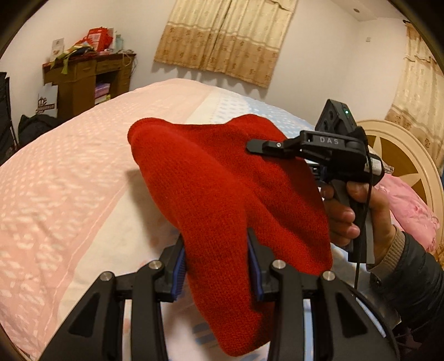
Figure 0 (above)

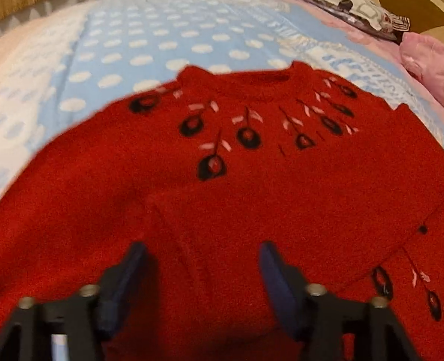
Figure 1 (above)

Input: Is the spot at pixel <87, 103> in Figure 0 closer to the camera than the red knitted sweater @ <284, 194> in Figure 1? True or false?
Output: False.
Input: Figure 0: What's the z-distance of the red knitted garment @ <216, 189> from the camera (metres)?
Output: 0.111
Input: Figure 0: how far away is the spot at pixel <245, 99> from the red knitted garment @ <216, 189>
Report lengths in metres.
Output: 1.165
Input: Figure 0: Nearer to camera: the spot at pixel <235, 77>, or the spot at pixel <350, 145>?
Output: spot at pixel <350, 145>
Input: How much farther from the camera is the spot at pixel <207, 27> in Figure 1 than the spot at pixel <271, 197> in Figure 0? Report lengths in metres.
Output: 0.216
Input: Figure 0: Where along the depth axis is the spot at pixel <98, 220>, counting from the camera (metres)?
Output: 0.158
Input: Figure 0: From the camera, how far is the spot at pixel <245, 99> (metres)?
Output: 1.066
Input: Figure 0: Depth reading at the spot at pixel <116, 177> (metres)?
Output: 0.220
